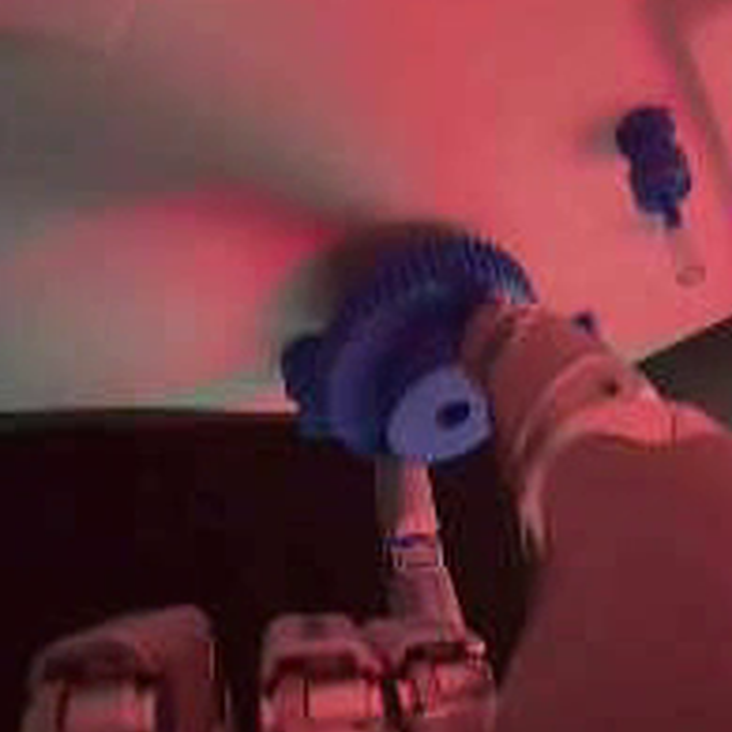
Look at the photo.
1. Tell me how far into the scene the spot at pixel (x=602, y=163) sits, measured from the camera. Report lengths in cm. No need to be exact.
11 cm
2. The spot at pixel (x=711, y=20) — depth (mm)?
69 mm
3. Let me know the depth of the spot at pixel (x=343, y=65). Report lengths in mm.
84 mm
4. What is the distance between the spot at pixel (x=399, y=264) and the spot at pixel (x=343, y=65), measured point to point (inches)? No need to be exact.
2 in
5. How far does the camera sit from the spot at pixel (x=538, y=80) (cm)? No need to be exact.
9 cm
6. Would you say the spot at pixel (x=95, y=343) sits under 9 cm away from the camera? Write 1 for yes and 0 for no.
0
